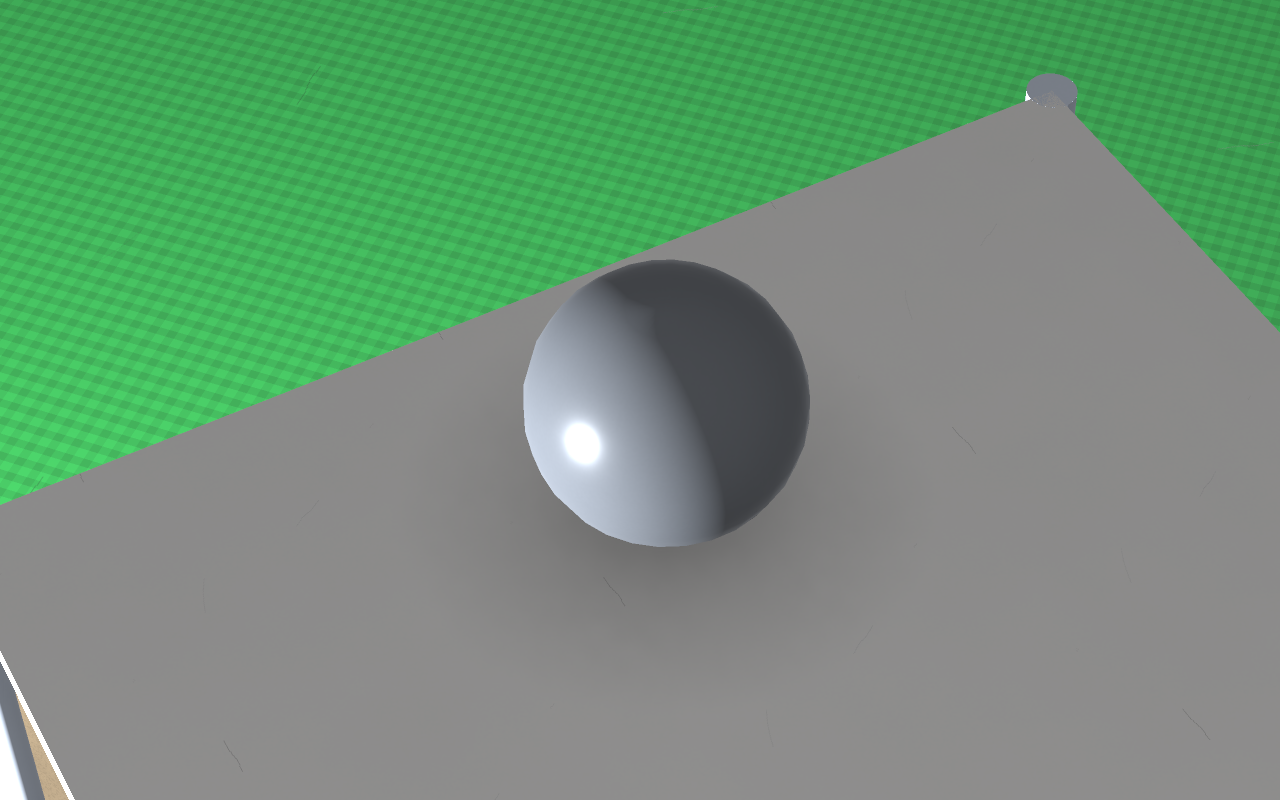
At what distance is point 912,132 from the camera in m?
1.60

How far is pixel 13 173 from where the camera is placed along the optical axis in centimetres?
158.9

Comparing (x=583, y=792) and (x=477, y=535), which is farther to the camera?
(x=477, y=535)

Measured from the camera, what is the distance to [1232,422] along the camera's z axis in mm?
739

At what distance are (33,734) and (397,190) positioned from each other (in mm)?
440

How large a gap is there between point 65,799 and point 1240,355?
2.176 ft

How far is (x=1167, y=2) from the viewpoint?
5.480 ft

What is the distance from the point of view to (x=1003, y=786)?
2.194 feet

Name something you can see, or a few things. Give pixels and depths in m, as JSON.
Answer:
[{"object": "ball", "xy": [666, 403], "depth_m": 0.667}]

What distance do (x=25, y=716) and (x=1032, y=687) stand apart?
0.64 meters

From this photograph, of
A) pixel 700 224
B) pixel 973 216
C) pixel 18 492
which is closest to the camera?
pixel 973 216

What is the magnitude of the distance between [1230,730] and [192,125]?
1.03 metres

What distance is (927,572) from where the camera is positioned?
709mm

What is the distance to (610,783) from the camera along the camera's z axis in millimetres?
670

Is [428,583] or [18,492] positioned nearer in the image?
[428,583]

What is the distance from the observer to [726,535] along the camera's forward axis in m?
0.72

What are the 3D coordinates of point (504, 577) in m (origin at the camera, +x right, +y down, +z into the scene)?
(-0.032, 0.042, 0.710)

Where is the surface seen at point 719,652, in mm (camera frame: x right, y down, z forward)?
(18, 58, 694)
